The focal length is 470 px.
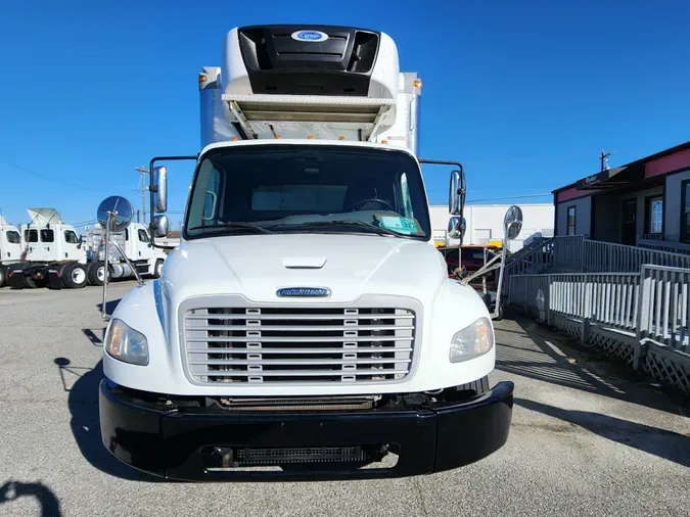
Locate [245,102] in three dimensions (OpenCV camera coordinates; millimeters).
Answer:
(-912, -1434, 4301)

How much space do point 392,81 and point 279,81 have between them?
3.38 ft

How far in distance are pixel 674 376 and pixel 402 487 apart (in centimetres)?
376

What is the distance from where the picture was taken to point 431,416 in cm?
241

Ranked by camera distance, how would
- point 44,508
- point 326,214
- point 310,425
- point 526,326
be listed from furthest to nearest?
1. point 526,326
2. point 326,214
3. point 44,508
4. point 310,425

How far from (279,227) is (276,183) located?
65 centimetres

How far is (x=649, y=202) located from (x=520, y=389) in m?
12.6

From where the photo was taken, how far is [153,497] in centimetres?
297

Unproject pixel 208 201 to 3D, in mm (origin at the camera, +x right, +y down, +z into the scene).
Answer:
(-1124, -466, 3838)

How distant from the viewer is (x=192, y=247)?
128 inches

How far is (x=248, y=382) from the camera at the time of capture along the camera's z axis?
8.18ft

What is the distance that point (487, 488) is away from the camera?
3059 mm

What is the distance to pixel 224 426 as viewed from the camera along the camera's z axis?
2.31 meters

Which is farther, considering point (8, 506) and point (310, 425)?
point (8, 506)

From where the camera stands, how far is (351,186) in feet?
13.2

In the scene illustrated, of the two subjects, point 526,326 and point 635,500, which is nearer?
point 635,500

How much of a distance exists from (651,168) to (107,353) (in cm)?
1526

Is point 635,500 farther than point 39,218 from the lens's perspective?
No

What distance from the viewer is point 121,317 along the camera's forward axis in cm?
271

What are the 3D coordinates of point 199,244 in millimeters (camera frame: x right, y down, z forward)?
(-1027, -98, 3309)

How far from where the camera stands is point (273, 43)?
160 inches

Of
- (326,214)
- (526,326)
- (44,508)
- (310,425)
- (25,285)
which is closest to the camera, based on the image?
(310,425)

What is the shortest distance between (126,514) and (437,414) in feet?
6.40
